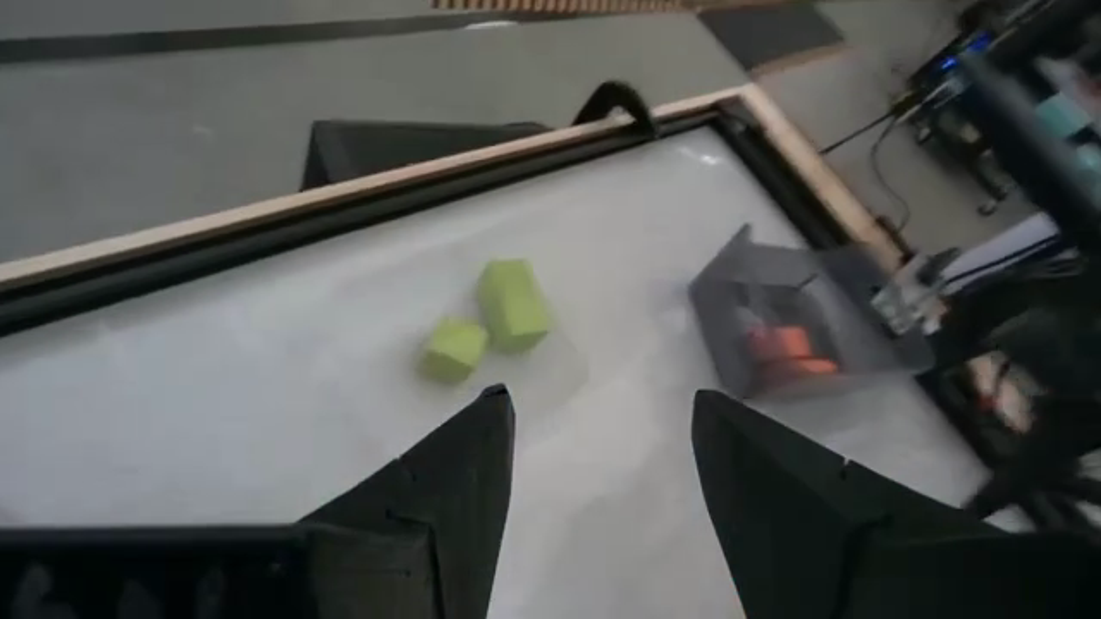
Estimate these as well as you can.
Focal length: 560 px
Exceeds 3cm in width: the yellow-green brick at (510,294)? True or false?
True
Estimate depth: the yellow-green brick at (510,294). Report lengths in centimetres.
38.8cm
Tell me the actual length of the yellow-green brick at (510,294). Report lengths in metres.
0.066m
